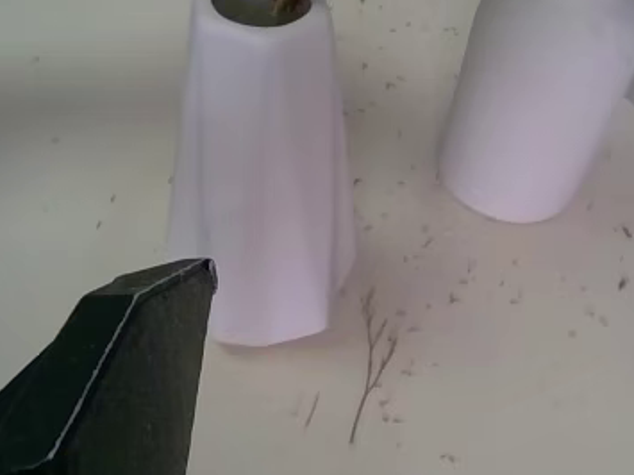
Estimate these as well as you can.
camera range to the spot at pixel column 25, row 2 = 0.446 m
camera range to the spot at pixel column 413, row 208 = 0.359 m
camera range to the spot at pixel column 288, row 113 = 0.217 m
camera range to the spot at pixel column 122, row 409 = 0.072 m
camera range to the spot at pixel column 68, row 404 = 0.065 m
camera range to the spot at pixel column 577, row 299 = 0.332 m
